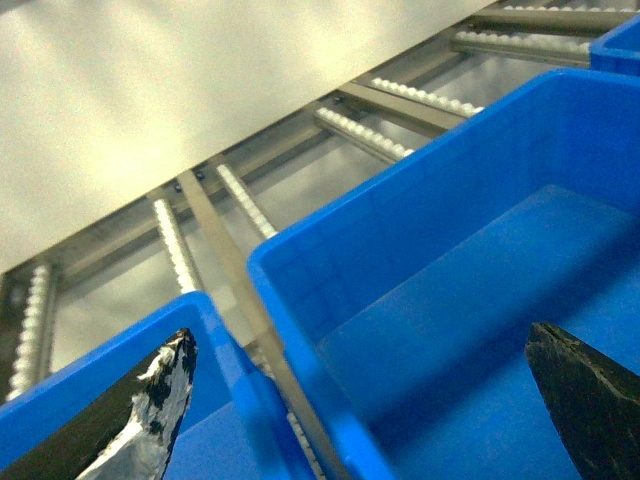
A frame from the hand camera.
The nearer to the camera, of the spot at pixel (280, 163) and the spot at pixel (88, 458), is the spot at pixel (88, 458).
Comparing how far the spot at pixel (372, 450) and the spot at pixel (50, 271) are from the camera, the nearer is the spot at pixel (372, 450).
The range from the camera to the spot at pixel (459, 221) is 50.0 cm.
